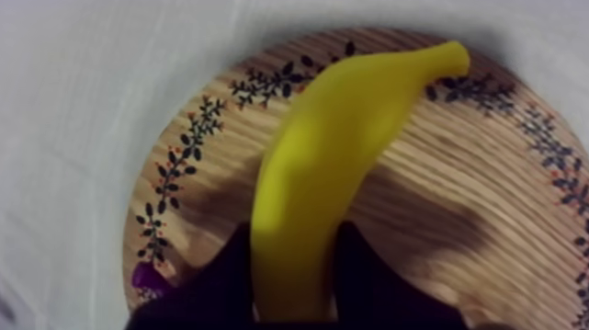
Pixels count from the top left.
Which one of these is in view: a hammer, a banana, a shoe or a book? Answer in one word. Banana
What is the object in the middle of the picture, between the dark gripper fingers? a yellow banana, possibly a toy
Compare the spot at (291,36) with the spot at (16,276): which one is closer to the camera? Reply in plain English. Weighing the spot at (291,36) against the spot at (16,276) for camera distance, the nearer is the spot at (291,36).
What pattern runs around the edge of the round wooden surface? dark leafy vines with small red dots
